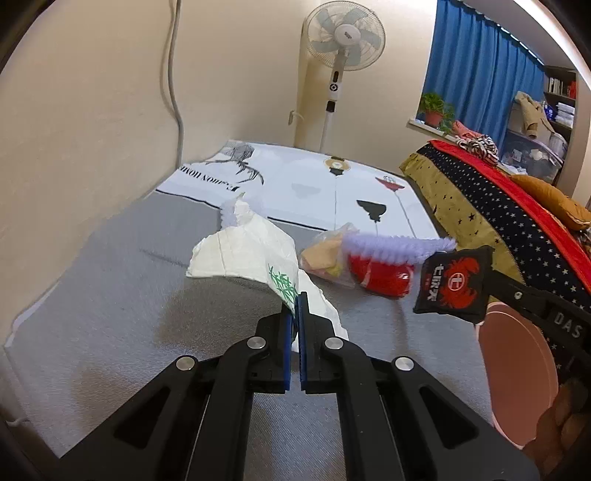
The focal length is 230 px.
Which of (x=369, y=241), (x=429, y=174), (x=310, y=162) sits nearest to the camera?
(x=369, y=241)

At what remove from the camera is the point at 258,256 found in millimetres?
110

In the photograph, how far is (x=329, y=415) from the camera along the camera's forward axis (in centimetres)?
12.6

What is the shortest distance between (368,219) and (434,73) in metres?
2.195

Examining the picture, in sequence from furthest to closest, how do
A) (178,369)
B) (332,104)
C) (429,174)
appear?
(332,104)
(429,174)
(178,369)

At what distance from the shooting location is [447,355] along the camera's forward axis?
167 millimetres

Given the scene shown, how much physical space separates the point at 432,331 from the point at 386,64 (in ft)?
5.107

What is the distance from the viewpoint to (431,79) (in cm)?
142.9

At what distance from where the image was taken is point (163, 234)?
0.797 ft

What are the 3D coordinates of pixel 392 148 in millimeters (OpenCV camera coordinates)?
(679, -657, 1396)

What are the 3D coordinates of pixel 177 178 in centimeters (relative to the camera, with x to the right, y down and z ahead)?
(-20.2, -10.8, 34.2)

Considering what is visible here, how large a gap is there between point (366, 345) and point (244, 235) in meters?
0.142

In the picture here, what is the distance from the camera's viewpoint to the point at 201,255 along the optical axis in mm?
100

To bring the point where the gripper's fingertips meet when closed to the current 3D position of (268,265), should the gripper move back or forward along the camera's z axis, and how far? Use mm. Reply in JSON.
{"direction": "back", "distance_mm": 21}

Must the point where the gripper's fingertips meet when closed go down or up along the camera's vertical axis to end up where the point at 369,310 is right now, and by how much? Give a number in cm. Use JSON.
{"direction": "down", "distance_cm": 3.3}

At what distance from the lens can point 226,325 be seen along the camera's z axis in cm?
17.5

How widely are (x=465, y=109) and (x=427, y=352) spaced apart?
96.51 inches

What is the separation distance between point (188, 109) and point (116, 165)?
7.23 inches

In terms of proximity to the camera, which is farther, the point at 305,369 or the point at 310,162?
the point at 310,162

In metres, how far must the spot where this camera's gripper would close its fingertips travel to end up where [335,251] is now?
0.110

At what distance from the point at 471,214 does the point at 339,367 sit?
0.674m

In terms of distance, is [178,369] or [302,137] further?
[302,137]

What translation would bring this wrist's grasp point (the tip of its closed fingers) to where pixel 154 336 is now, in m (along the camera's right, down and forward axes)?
(-0.114, 0.042, 0.018)

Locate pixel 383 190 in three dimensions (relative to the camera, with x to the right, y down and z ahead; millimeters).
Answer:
(187, -110, 453)

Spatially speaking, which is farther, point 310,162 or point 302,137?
point 302,137

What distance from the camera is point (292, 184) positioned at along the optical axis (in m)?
0.408

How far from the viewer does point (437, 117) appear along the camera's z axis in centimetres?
134.6
